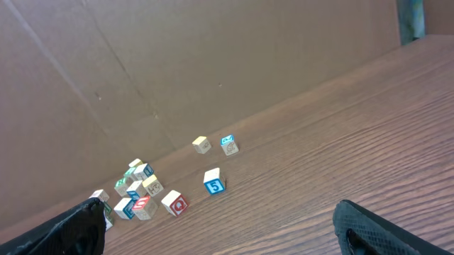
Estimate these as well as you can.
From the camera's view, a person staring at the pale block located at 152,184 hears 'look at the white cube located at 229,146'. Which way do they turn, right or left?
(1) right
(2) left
1
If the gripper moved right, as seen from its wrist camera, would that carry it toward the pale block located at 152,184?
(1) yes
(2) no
2
